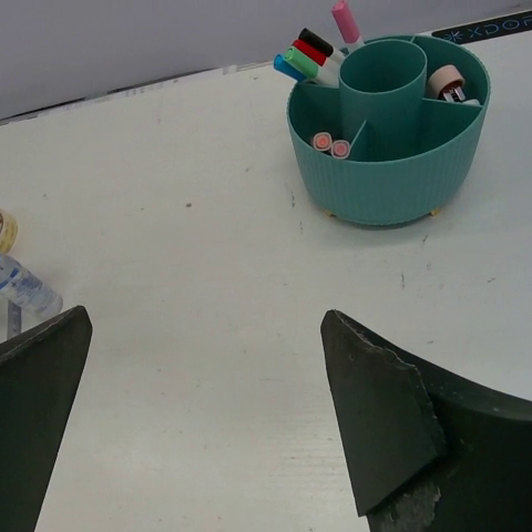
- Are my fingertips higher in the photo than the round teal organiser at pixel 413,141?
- No.
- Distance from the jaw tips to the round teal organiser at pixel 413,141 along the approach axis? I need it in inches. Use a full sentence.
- Moving straight along its axis, the tool tip reaches the level of the round teal organiser at pixel 413,141 after 8.4 inches.
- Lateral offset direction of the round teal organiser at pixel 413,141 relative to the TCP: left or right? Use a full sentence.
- To grasp the round teal organiser at pixel 413,141, the jaws have to slide right.
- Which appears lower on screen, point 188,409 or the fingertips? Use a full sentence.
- Point 188,409 is lower in the frame.
